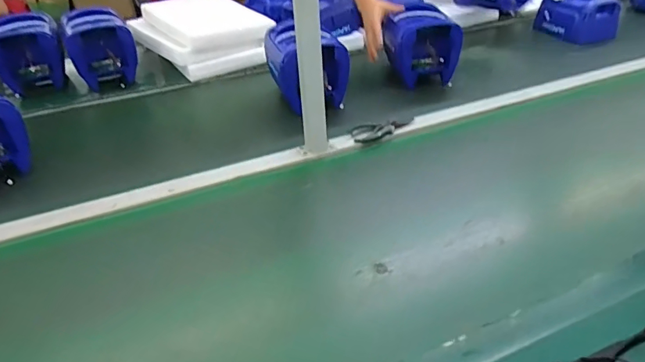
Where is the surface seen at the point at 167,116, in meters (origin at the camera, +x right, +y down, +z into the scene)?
(-0.439, -0.182, 1.306)

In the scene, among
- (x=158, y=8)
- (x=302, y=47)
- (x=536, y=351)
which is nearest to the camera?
(x=536, y=351)

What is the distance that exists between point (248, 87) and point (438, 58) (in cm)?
54.4

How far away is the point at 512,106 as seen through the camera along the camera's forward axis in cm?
115.0

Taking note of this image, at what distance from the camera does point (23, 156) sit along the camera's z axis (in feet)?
3.15

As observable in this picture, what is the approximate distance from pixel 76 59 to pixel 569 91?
1.38 m

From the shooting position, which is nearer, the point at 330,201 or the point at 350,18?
the point at 330,201

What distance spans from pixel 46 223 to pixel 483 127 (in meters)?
0.95

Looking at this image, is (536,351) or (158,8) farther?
(158,8)

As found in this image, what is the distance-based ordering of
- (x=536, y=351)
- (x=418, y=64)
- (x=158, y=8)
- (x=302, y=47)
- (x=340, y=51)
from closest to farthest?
(x=536, y=351) → (x=302, y=47) → (x=340, y=51) → (x=418, y=64) → (x=158, y=8)

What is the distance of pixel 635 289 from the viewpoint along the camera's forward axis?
63.5 centimetres

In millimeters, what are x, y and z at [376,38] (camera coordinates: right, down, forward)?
(151, -400, 1290)

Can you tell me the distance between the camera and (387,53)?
1.41 metres

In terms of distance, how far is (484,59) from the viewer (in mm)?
1762

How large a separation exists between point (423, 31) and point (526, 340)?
0.90 meters

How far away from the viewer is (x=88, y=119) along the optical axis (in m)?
1.28

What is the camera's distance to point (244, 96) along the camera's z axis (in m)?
1.32

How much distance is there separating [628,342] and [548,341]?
9.0 cm

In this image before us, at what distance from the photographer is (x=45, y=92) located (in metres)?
1.35

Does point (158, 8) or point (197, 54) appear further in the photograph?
point (158, 8)

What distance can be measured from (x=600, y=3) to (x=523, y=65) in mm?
304

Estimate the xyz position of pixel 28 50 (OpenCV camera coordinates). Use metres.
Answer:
(-0.833, -0.372, 1.305)

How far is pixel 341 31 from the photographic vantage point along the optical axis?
154.6 cm
